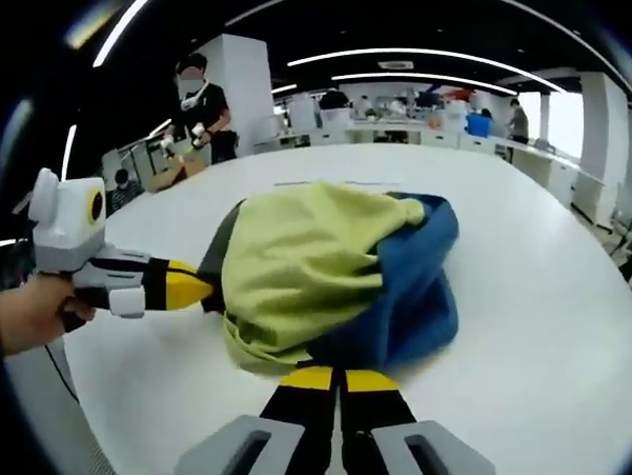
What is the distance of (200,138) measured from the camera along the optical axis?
47.37 inches

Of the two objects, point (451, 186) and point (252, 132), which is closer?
point (451, 186)

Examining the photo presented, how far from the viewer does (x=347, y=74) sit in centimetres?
501.9

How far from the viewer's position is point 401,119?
4.765 m

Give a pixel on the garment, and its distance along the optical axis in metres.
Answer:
(301,259), 0.148 metres

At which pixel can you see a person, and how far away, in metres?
(202, 101), 1.170 metres

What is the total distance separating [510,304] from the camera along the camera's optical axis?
0.445 feet

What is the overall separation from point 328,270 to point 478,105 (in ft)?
20.982

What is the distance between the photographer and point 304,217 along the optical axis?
0.572ft

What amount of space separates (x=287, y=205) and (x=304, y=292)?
81mm

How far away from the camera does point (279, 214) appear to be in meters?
0.189

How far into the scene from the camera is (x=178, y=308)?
0.489 ft

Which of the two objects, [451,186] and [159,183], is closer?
[451,186]

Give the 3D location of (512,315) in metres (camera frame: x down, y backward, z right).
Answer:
(0.062, -0.126, 0.167)

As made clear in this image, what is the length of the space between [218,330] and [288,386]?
0.120 meters

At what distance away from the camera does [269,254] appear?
0.529 feet

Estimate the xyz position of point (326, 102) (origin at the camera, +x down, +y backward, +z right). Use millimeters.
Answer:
(-2679, -3841, 152)

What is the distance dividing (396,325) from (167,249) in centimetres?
38.6
